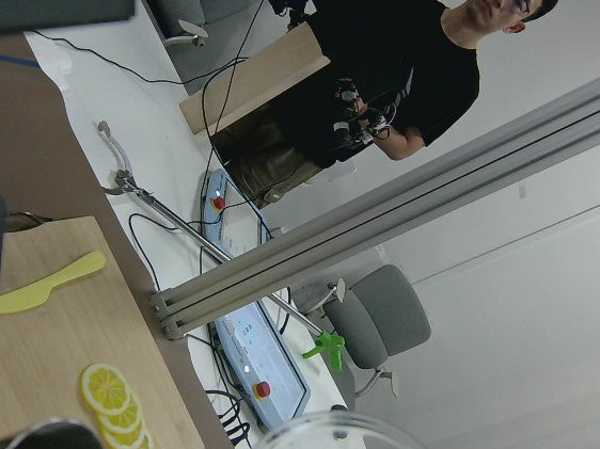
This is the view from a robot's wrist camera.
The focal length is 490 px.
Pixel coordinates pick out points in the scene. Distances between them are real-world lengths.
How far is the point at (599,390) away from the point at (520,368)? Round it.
approx. 0.4 metres

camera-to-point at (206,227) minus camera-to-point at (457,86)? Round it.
approx. -0.5 metres

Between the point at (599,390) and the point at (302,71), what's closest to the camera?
the point at (302,71)

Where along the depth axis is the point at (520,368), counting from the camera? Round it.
approx. 2.5 metres

